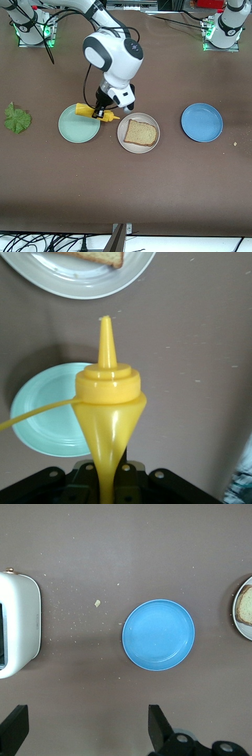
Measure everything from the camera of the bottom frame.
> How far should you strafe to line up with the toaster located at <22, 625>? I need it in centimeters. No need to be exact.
Left by 16 cm
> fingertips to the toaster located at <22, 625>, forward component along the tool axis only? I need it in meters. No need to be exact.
Approx. 0.26 m
